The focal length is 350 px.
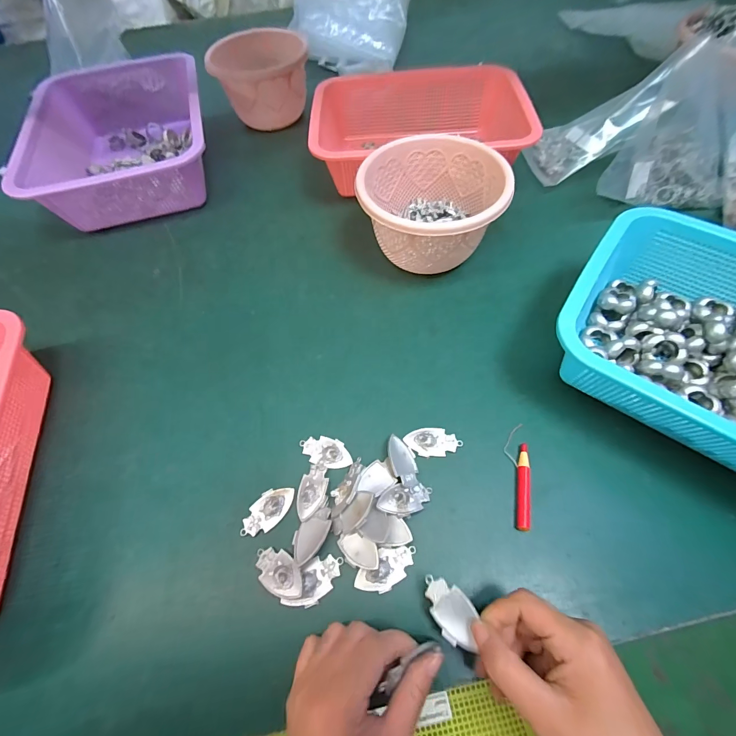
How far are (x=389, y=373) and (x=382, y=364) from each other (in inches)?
0.46

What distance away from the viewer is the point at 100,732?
0.706ft

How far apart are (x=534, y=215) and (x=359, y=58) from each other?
45.3cm

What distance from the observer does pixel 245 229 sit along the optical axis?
1.468 ft

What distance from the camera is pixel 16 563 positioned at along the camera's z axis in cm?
26.7

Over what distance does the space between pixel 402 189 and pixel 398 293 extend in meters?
0.131

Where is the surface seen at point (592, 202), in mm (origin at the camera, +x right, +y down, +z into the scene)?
(274, -202, 425)

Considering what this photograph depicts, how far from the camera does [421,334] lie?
1.155 ft

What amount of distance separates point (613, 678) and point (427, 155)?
44.8 centimetres

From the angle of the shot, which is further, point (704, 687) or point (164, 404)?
point (704, 687)

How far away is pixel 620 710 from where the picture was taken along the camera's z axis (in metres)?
0.167

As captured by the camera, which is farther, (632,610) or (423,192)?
(423,192)

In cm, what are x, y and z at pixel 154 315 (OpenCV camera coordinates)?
(-24.0, -6.0, 39.3)

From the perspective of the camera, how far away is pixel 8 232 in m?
0.482

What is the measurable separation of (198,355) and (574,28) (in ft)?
2.869

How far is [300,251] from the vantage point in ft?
1.377

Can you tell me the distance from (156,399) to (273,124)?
17.88 inches

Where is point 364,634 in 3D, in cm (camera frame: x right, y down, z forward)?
(-0.2, 15.7, 20.5)

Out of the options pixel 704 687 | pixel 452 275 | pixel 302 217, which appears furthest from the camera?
pixel 704 687

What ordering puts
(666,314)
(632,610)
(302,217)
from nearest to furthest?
(632,610)
(666,314)
(302,217)

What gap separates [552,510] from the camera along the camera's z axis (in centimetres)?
26.6

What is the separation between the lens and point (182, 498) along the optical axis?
0.942 feet
